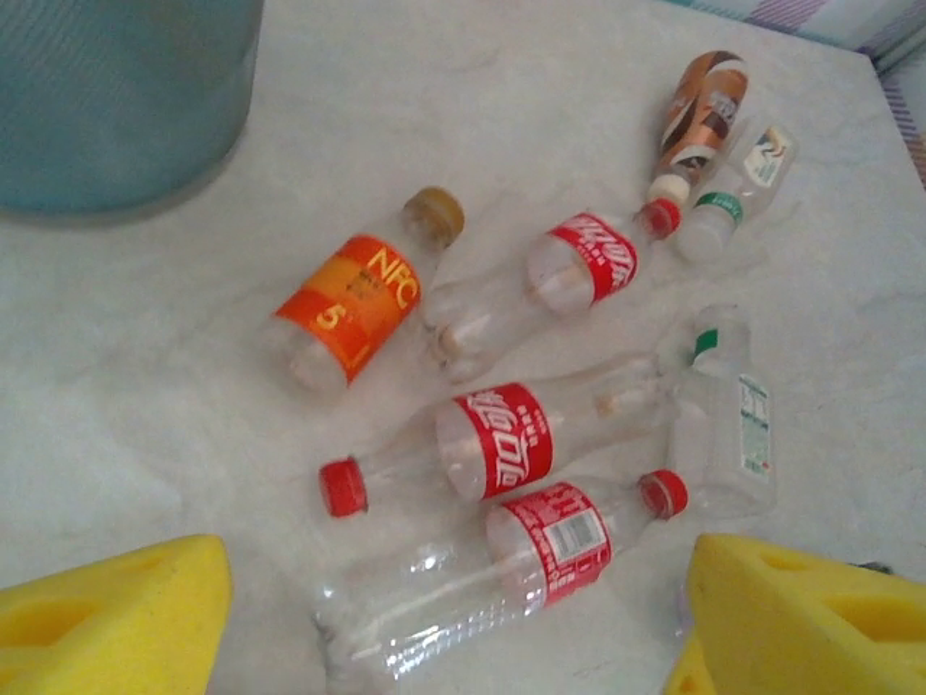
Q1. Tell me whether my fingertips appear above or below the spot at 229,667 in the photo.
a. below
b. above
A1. b

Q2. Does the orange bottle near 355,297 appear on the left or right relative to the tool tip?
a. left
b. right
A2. a

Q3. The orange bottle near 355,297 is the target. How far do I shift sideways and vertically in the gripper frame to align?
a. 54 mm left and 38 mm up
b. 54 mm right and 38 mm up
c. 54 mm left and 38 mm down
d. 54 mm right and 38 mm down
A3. c

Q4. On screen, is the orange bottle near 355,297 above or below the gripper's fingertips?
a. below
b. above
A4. b

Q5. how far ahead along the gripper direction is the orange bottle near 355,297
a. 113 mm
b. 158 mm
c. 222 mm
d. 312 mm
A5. c

